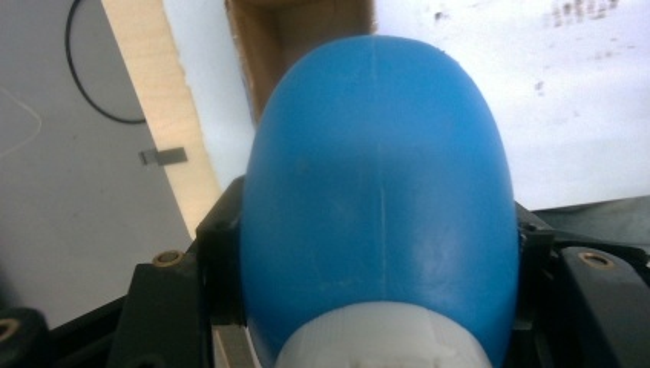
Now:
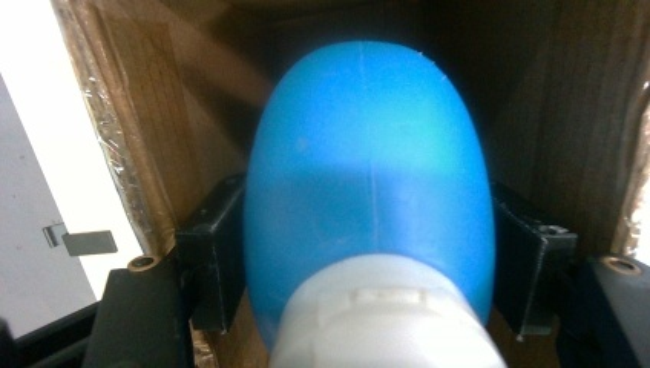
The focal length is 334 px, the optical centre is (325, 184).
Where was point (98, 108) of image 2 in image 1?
[234, 40]
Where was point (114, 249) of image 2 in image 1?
[187, 158]
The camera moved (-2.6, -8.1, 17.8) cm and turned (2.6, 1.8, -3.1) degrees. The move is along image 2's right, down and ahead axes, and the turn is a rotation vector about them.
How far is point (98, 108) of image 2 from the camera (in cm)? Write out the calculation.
Match in image 1: (234, 40)
Lens distortion: small
Without the rotation = (234, 40) rotated by (-2.6, -1.8, 3.1) degrees = (232, 52)
Shift in x = 232 − 98 = 134 px
Pixels from centre = 232 − 325 = -93 px
Depth = (focal length × move right − pixels from centre × move ahead) ÷ shift = (334 × (-2.6) − (-93) × 17.8) ÷ 134 = (-868.4 − (-1655.4)) ÷ 134 = 787 ÷ 134 = 5.9 cm
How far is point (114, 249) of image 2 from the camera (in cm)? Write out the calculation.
Match in image 1: (187, 158)
Lens distortion: small
Without the rotation = (187, 158) rotated by (-2.6, -1.8, 3.1) degrees = (176, 165)
Shift in y = 165 − 249 = -84 px
Pixels from centre = 165 − 184 = -19 px
Depth = (focal length × move down − pixels from centre × move ahead) ÷ shift = (334 × (-8.1) − (-19) × 17.8) ÷ (-84) = (-2705.4 − (-338.2)) ÷ (-84) = -2367.2 ÷ (-84) = 28.2 cm
